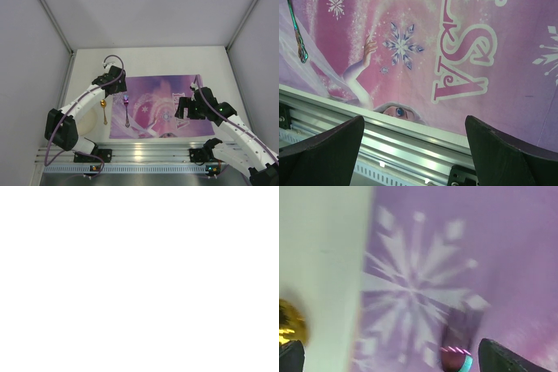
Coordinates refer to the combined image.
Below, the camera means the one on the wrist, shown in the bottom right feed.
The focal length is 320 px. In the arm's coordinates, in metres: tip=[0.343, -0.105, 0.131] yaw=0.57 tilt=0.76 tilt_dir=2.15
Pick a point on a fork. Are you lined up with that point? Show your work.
Fork: at (455, 360)
Where the gripper would land if lowered straight down: (393, 315)
Gap right in the picture ≈ 0.052 m
Gap up in the picture ≈ -0.038 m
Picture right, in the arm's axes = (cos(yaw), sin(yaw)) = (cos(0.57), sin(0.57)) = (0.842, 0.540)
Picture up, in the arm's axes = (-sin(yaw), cos(yaw)) = (-0.540, 0.842)
Move = gap right × picture right + gap up × picture up = 0.052 × (0.842, 0.540) + (-0.038) × (-0.540, 0.842) = (0.064, -0.004) m
Target = tip + move = (0.343, -0.105) + (0.064, -0.004) = (0.407, -0.109) m
Distance to move = √(0.064² + (-0.004)²) = 0.064 m
Lined up (within 0.02 m)? 0.064 ≥ 0.02, so no
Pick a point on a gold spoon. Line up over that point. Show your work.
Gold spoon: at (286, 325)
Where the gripper would land if lowered straight down: (393, 315)
Gap right in the picture ≈ -0.085 m
Gap up in the picture ≈ -0.006 m
Picture right, in the arm's axes = (cos(yaw), sin(yaw)) = (cos(0.57), sin(0.57)) = (0.842, 0.540)
Picture up, in the arm's axes = (-sin(yaw), cos(yaw)) = (-0.540, 0.842)
Move = gap right × picture right + gap up × picture up = -0.085 × (0.842, 0.540) + (-0.006) × (-0.540, 0.842) = (-0.068, -0.051) m
Target = tip + move = (0.343, -0.105) + (-0.068, -0.051) = (0.275, -0.156) m
Distance to move = √((-0.068)² + (-0.051)²) = 0.085 m
Lined up before moving (within 0.02 m)? 0.085 ≥ 0.02, so no
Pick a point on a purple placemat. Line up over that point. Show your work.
Purple placemat: at (546, 234)
Where the gripper would land if lowered straight down: (393, 315)
Gap right in the picture ≈ 0.121 m
Gap up in the picture ≈ 0.064 m
Picture right, in the arm's axes = (cos(yaw), sin(yaw)) = (cos(0.57), sin(0.57)) = (0.842, 0.540)
Picture up, in the arm's axes = (-sin(yaw), cos(yaw)) = (-0.540, 0.842)
Move = gap right × picture right + gap up × picture up = 0.121 × (0.842, 0.540) + 0.064 × (-0.540, 0.842) = (0.067, 0.119) m
Target = tip + move = (0.343, -0.105) + (0.067, 0.119) = (0.410, 0.014) m
Distance to move = √(0.067² + 0.119²) = 0.137 m
Lined up before moving (within 0.02 m)? 0.137 ≥ 0.02, so no
